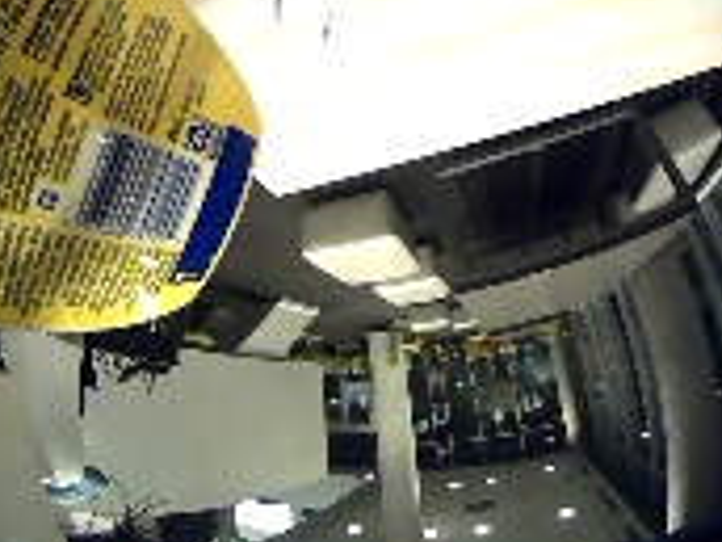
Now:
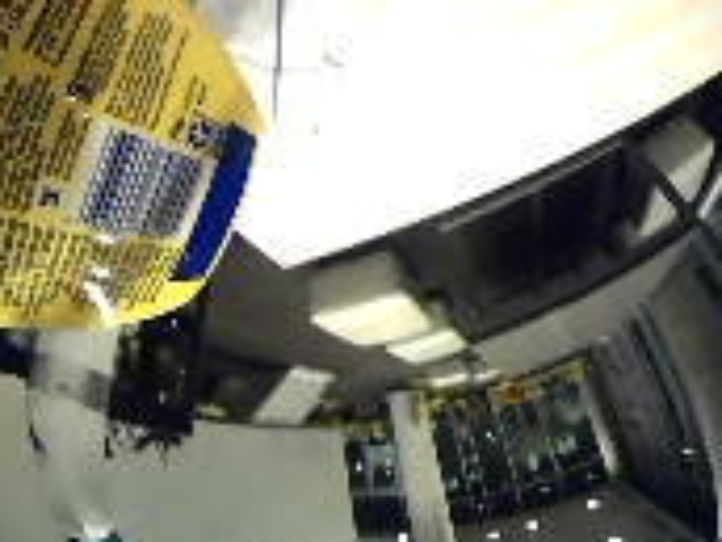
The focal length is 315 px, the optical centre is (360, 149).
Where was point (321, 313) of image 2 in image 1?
[312, 248]
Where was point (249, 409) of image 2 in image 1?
[236, 339]
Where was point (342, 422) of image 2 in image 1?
[322, 356]
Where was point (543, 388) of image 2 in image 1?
[516, 345]
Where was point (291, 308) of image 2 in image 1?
[283, 241]
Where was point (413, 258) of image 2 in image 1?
[408, 201]
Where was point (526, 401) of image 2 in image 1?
[498, 355]
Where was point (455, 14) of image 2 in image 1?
out of view
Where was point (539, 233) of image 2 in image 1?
[535, 192]
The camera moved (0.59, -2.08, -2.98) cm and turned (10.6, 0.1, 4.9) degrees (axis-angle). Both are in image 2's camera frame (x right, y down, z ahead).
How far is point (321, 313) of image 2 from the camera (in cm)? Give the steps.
Match in image 1: (312, 248)
Lens distortion: too large to triangulate
Depth by eye ≈ 140.2 cm
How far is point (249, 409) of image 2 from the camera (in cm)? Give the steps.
Match in image 1: (236, 339)
Lens distortion: too large to triangulate
Depth by eye ≈ 244.4 cm
